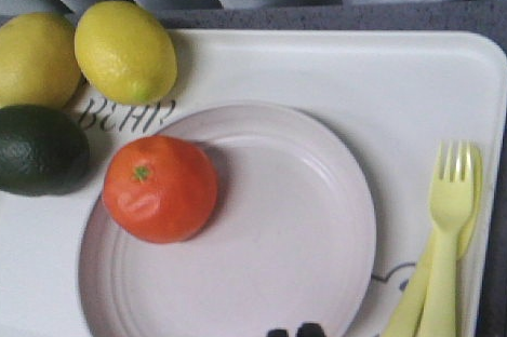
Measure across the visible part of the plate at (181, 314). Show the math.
True span ≈ 19.7 cm
Edge pixels: (88, 323), (362, 173)
Span in the image = √((362 − 88)² + (323 − 173)²) = 312 px
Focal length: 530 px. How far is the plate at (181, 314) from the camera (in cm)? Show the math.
Distance from the camera = focal length × true span ÷ span in the image = 530 × 19.7 ÷ 312 = 33.5 cm
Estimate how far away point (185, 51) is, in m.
0.41
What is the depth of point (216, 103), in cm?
37.3
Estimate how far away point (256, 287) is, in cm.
33.9
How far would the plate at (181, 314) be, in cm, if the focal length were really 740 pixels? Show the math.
Distance from the camera = focal length × true span ÷ span in the image = 740 × 19.7 ÷ 312 = 46.7 cm
